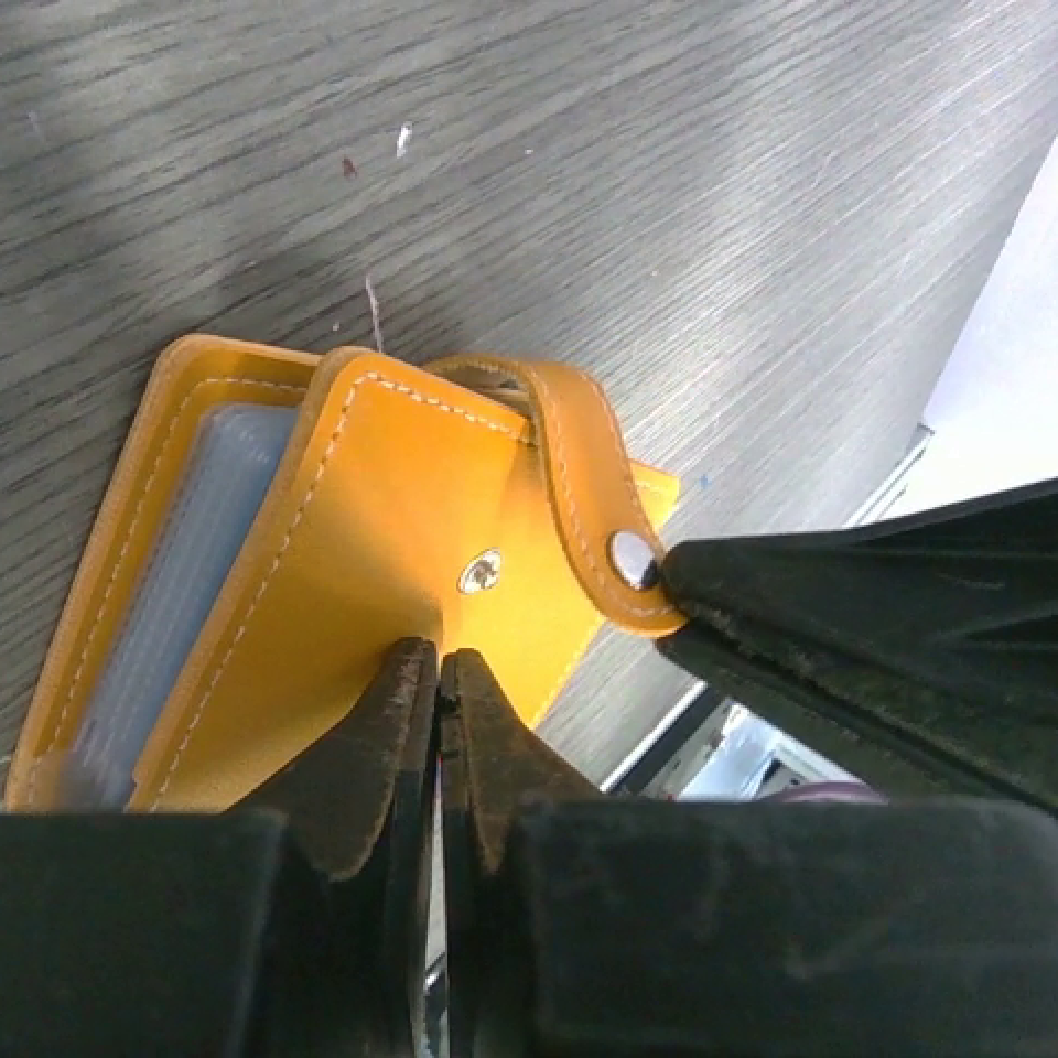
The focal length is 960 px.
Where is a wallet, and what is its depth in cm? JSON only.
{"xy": [366, 501], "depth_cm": 11.4}
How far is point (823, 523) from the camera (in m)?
0.446
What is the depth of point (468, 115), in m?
0.122
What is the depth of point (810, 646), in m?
0.124
